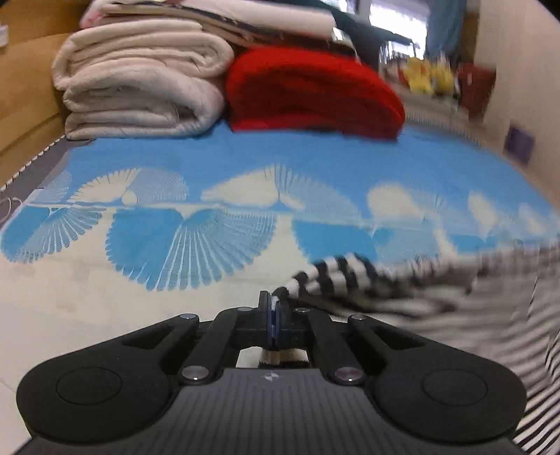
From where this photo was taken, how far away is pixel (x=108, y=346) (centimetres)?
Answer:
It's roughly 6.2cm from the lens.
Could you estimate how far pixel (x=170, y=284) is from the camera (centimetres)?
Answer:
I'd say 28.6cm.
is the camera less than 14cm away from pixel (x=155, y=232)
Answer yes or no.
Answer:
no
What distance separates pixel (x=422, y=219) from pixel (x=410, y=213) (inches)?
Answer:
1.1in or so.
